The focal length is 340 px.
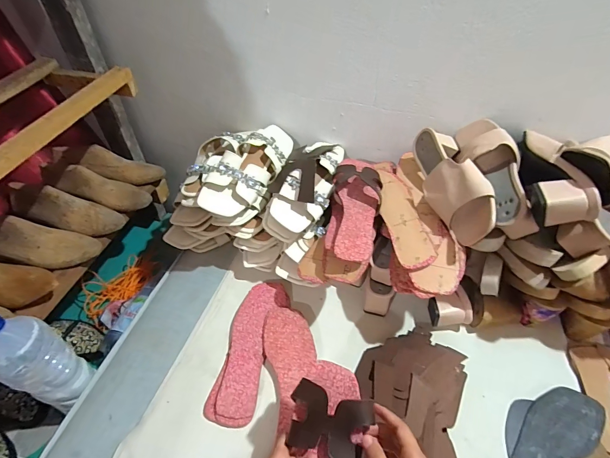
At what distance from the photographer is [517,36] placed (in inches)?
20.43

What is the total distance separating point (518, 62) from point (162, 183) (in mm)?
799

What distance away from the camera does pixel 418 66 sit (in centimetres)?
60.0

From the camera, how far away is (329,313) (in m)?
0.649

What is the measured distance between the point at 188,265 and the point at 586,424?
74.4cm

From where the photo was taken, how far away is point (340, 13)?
0.589 meters

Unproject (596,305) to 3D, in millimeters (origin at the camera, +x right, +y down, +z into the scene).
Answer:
(477, 124, 538)

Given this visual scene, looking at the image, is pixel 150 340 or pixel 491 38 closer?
pixel 491 38

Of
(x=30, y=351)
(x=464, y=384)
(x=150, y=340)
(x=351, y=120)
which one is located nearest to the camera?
(x=30, y=351)

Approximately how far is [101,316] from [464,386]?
76.3cm

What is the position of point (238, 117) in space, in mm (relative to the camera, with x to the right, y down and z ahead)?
(-149, -251, 766)

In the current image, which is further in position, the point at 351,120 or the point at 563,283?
the point at 351,120

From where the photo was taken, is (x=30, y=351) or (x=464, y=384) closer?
(x=30, y=351)

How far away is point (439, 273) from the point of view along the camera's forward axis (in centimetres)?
51.4

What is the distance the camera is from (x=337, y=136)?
727 mm

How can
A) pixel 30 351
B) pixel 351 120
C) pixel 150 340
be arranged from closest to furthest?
pixel 30 351 < pixel 150 340 < pixel 351 120

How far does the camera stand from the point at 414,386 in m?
0.502

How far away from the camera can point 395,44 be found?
594 mm

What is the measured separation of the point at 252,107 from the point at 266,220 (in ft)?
0.918

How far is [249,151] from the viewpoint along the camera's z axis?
684 mm

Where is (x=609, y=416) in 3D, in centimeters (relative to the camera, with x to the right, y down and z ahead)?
(48.2, 29.6, 51.8)

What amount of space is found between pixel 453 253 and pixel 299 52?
1.515ft

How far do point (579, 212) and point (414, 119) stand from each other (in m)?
0.330
